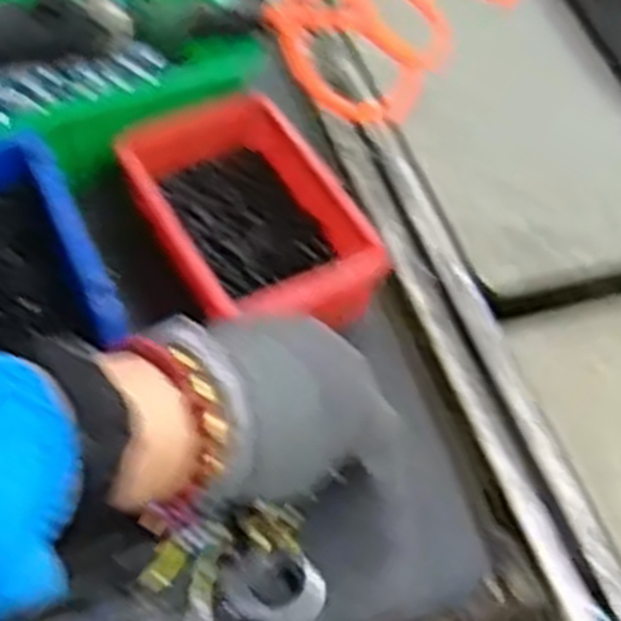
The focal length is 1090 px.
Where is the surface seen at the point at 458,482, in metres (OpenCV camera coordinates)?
(0.073, 0.085, 0.552)

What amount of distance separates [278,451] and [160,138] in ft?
0.81

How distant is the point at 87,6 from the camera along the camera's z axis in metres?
0.59

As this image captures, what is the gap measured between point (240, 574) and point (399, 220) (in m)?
0.25

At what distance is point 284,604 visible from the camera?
0.50 meters

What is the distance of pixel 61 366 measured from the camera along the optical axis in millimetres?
390

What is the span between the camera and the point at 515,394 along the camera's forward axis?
597mm

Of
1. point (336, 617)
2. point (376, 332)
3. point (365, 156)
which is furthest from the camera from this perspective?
point (365, 156)

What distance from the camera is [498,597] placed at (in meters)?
0.52

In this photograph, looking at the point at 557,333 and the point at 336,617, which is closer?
the point at 336,617

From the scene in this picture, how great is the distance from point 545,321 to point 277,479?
0.797 ft

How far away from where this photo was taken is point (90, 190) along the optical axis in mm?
614

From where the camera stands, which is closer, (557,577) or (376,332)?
(557,577)

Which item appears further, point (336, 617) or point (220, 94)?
point (220, 94)

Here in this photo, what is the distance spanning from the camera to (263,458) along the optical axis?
433 millimetres

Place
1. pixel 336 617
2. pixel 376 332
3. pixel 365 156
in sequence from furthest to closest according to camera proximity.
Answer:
pixel 365 156, pixel 376 332, pixel 336 617

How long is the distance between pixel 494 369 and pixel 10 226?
27.3 cm

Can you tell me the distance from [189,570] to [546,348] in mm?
243

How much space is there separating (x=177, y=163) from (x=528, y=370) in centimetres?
23.0

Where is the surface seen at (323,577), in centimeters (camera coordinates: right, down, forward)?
(0.6, 12.2, 50.5)

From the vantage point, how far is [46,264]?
0.56 meters

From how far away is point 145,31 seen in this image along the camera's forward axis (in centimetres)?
61.3

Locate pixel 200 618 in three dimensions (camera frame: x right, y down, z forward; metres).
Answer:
(-0.049, 0.136, 0.487)
